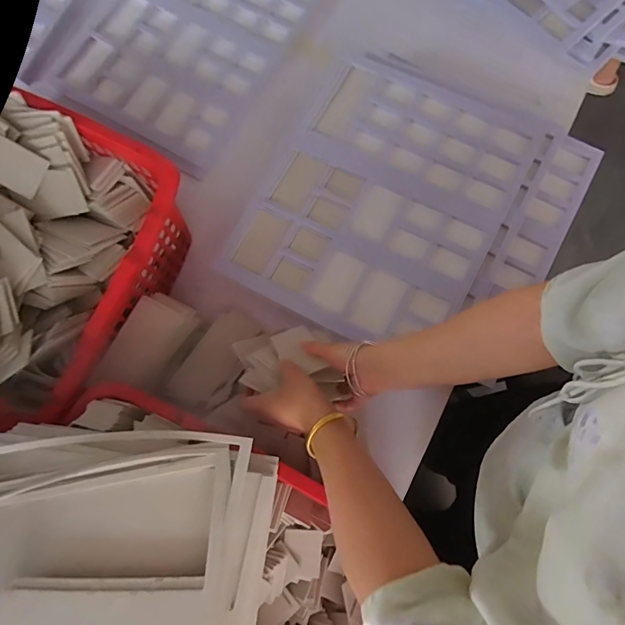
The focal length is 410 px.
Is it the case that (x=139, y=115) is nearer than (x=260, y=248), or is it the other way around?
(x=260, y=248)

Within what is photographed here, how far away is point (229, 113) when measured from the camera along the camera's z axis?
78.3 centimetres

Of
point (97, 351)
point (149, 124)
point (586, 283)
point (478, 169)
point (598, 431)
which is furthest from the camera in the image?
point (149, 124)

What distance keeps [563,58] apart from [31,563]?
0.97m

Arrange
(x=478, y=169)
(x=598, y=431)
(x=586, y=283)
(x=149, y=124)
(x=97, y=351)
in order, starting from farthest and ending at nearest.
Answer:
(x=149, y=124), (x=478, y=169), (x=97, y=351), (x=586, y=283), (x=598, y=431)

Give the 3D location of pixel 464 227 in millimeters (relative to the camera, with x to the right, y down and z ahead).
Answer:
(229, -122, 595)

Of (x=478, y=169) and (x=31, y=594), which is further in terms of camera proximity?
(x=478, y=169)

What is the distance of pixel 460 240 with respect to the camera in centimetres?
58.7

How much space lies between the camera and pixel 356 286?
0.60 m

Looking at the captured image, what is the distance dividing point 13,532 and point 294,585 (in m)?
0.29

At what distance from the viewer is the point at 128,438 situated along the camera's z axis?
16.19 inches

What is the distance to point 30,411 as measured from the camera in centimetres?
52.5

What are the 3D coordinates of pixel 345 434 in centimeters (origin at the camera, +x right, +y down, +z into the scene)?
(3.8, 13.2, 42.5)

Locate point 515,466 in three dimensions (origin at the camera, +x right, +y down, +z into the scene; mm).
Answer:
(202, 154, 372)

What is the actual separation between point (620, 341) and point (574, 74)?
637 millimetres

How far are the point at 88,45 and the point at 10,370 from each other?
645 millimetres

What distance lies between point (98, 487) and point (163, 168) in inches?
15.51

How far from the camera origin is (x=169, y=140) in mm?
763

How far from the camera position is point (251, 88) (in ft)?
2.60

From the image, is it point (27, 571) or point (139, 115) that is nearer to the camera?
point (27, 571)

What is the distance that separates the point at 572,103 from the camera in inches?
27.74

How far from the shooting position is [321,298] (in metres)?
0.60

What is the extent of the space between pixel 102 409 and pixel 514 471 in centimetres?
44.8
